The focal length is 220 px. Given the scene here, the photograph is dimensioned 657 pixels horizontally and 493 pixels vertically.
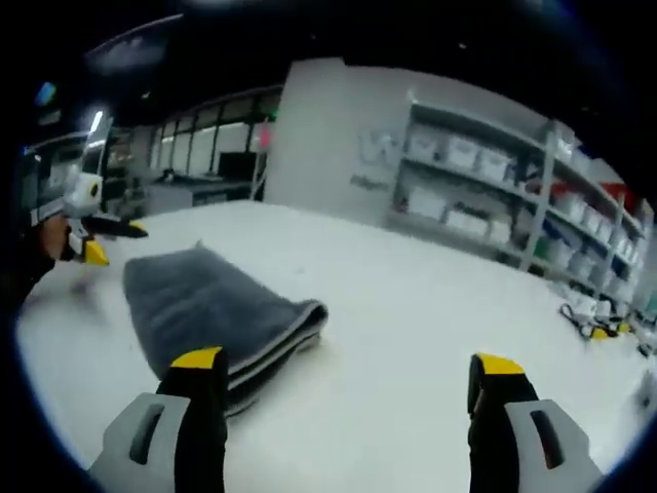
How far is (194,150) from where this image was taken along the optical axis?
376.0cm

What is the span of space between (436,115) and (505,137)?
762mm

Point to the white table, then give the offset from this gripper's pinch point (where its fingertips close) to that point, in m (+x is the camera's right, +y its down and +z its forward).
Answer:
(431, 339), offset (0.119, 0.064, 0.153)

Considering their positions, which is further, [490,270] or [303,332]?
[490,270]

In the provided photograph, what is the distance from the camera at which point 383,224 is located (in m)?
2.57

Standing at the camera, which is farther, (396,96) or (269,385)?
(396,96)

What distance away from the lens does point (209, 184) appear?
1.95m

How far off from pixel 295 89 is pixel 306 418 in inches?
128.02

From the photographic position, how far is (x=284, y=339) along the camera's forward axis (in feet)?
0.58

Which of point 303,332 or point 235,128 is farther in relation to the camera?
point 235,128

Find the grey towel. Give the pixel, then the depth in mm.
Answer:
(216, 308), 210 mm

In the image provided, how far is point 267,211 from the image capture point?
0.90 meters

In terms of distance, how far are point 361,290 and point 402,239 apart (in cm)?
49.3

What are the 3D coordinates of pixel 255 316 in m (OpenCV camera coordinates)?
(-0.091, 0.064, 0.212)

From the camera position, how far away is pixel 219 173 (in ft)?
11.19

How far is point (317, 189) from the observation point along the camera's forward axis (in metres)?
2.67

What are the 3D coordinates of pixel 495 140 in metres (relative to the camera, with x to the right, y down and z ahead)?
(1.702, -1.285, 1.707)

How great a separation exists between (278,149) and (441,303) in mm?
2848

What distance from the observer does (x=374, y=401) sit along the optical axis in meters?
0.18
